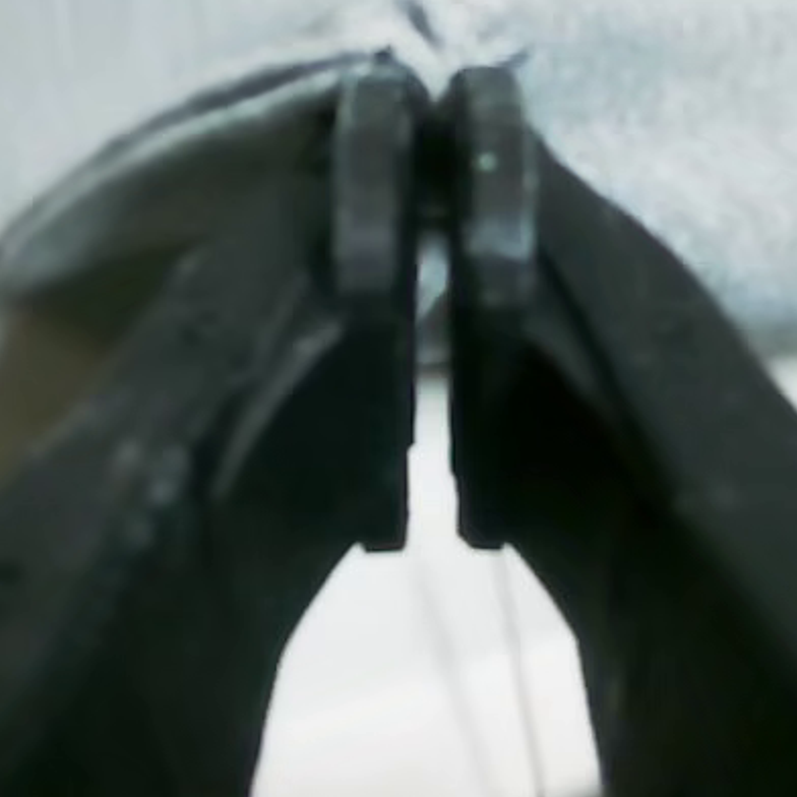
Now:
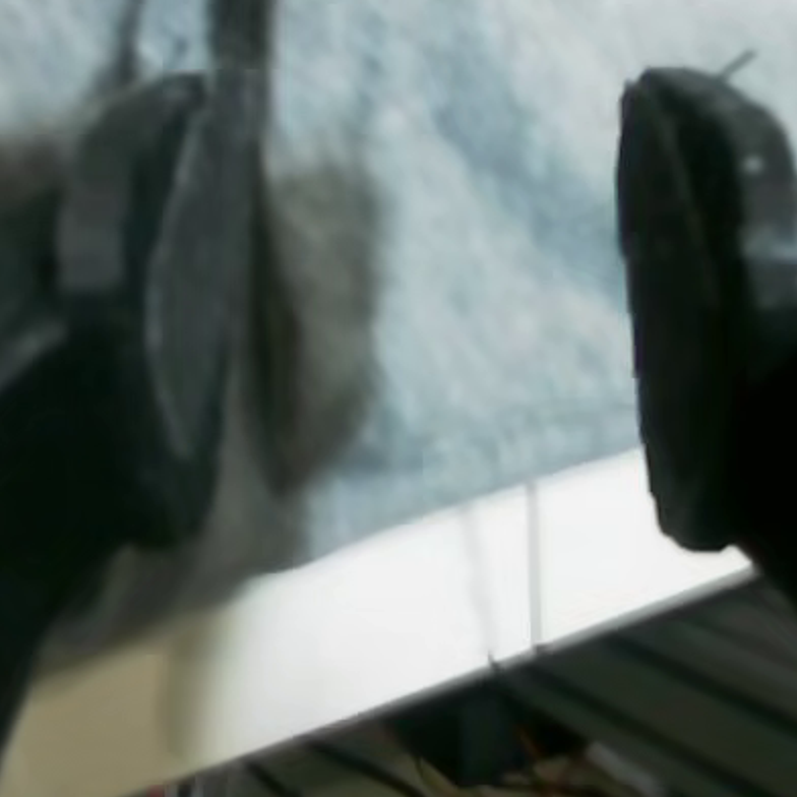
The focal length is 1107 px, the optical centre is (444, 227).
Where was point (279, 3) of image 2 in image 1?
hidden
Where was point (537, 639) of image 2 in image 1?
[538, 793]
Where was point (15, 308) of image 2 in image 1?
on the gripper
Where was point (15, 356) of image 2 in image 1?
on the gripper
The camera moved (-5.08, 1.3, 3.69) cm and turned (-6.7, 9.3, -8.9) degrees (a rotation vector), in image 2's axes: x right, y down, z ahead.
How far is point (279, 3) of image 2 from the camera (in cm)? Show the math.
In image 1: hidden, so can't triangulate
Depth by eye: about 14.5 cm
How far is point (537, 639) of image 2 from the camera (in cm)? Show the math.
In image 1: (538, 793)
Lens distortion: small
With the camera's turn undone = (538, 793) rotated by (6.7, -9.3, 8.9) degrees = (283, 635)
Parallax in x = 283 - 537 = -254 px
Pixels from centre = 283 - 444 = -161 px
Depth = (focal length * move right - pixels from centre * move ahead) / parallax = (1107 * (-5.08) - (-161) * 3.69) / (-254) = (-5623.56 - (-594.09)) / (-254) = -5029.47 / (-254) = 19.8 cm
